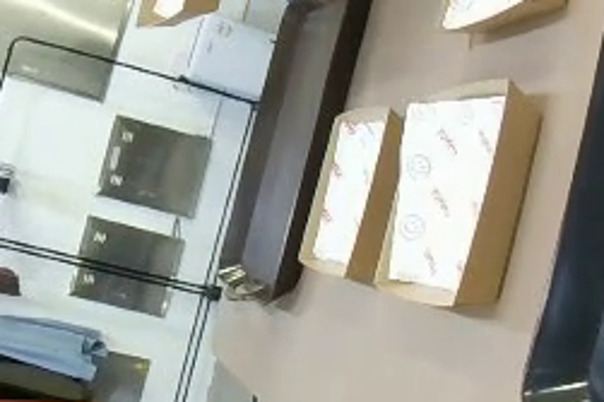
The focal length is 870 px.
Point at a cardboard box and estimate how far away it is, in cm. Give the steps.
Location: (352, 201)
Edge pixels: (334, 275), (375, 110)
Size in pixels = √((375 − 334)² + (275 − 110)²) = 170 px
Real size ≈ 14.5 cm
Distance from the camera = focal length × real size / size in pixels = 870 × 14.5 / 170 = 74.2 cm
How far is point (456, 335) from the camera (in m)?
0.55
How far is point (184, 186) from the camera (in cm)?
424.0
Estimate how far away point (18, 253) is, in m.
4.03
